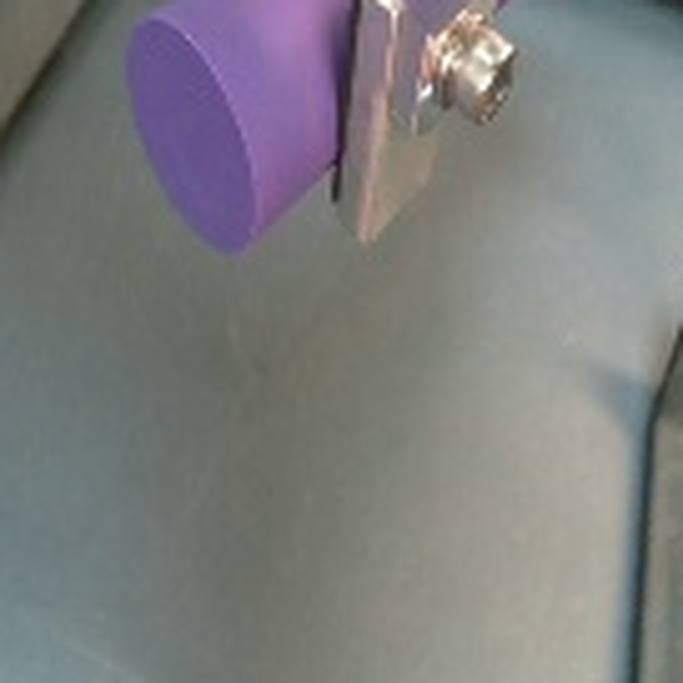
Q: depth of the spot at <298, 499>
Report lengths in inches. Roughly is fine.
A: 8 inches
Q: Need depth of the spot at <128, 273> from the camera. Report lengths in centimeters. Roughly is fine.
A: 23 centimeters
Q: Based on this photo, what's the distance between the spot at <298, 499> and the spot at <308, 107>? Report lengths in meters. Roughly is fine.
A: 0.10 meters
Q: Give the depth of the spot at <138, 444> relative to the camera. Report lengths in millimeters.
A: 207 millimeters
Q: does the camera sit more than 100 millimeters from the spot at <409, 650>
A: yes
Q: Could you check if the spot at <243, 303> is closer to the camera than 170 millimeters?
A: no
